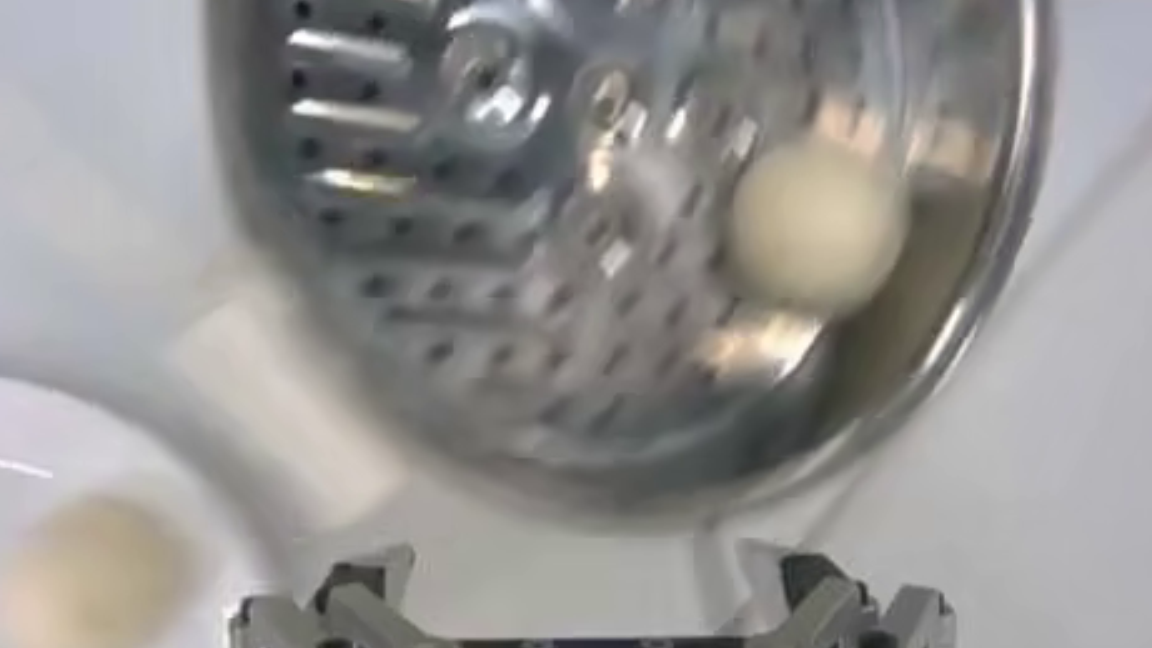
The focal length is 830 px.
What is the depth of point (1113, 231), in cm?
55.8
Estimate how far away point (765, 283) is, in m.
0.333
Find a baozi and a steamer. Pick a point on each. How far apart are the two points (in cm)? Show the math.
Baozi: at (820, 223), depth ≈ 31.7 cm
Steamer: at (487, 198), depth ≈ 30.9 cm
Gap across the image ≈ 12.7 cm
Depth gap = 31.7 − 30.9 = 0.8 cm
Total distance = √(gap across the image² + depth gap²) = √(12.7² + 0.8²) = 12.7 cm
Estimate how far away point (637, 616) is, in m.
0.522
